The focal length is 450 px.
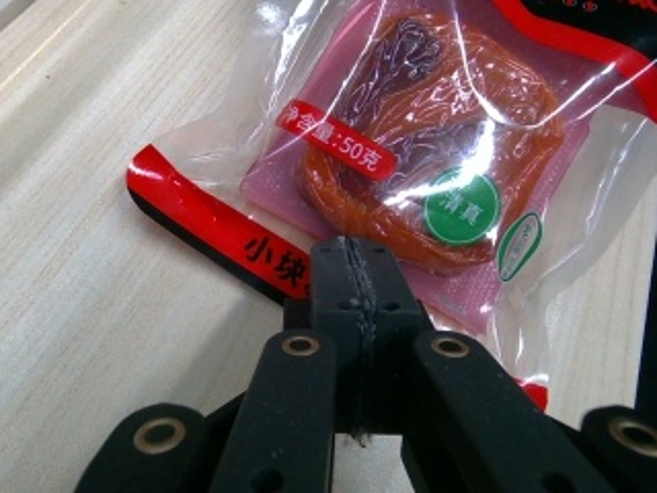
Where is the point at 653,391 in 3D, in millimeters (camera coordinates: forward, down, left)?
(180, 57, -128)

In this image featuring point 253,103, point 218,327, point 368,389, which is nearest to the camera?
point 368,389

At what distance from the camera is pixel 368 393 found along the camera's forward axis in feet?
0.248

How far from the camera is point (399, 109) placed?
0.388ft

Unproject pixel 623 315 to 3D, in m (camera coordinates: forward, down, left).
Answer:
(0.137, 0.021, -0.088)

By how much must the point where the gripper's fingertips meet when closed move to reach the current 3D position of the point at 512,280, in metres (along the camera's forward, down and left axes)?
(0.010, 0.002, -0.046)

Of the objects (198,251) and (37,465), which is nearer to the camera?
(37,465)

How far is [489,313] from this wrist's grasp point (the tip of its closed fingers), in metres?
0.038

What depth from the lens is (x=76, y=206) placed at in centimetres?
10.6

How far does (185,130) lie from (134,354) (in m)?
0.060

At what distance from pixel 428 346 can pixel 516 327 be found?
0.069 metres

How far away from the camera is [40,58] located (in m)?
0.116

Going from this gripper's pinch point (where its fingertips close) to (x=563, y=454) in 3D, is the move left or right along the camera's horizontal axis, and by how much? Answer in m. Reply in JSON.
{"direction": "right", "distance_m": 0.021}

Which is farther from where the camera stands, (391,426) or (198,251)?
(198,251)

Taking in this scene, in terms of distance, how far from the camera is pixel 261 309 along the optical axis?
0.358 feet

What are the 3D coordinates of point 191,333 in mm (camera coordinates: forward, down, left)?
(103, 21, 32)

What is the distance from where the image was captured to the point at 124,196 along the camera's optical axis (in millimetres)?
110

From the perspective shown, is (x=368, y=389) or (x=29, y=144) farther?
(x=29, y=144)

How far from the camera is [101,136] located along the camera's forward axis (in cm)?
11.4

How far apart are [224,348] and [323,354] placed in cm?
4.5

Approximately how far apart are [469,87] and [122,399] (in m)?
0.115

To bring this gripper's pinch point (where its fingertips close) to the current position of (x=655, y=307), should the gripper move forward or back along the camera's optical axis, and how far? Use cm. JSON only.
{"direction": "forward", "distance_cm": 8.6}

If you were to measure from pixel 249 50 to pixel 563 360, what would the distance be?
128mm

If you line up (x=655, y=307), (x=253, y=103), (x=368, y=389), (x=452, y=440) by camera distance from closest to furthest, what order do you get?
(x=452, y=440), (x=368, y=389), (x=253, y=103), (x=655, y=307)

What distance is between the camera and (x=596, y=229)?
14.5 centimetres

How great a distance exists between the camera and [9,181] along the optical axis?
0.104 metres

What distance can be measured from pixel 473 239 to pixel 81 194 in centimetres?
9.9
